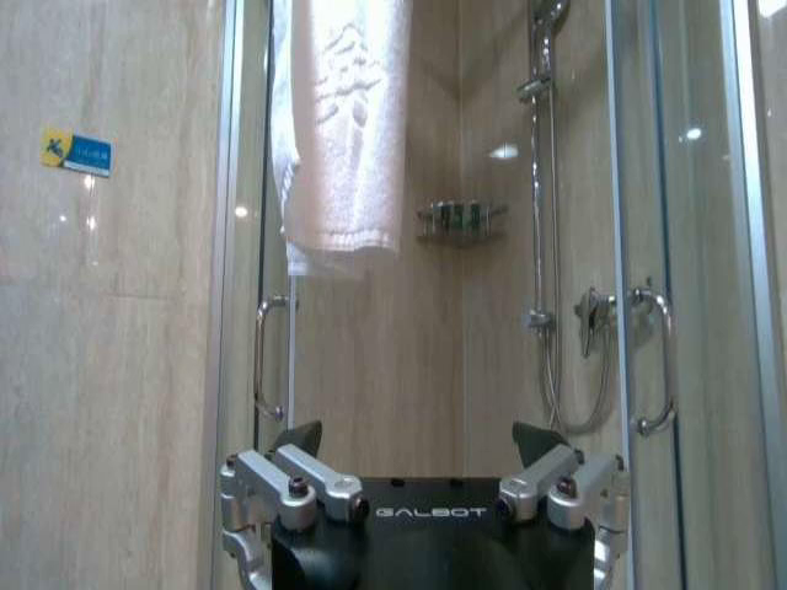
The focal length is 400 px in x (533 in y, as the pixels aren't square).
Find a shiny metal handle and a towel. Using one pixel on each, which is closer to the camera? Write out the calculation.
Shiny metal handle: at (274, 412), depth ≈ 68.3 cm
Towel: at (340, 49), depth ≈ 51.1 cm
Comparison: 51.1 < 68.3
Answer: towel
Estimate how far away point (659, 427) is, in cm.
54.9
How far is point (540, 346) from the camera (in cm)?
120.3
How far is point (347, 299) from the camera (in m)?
1.264
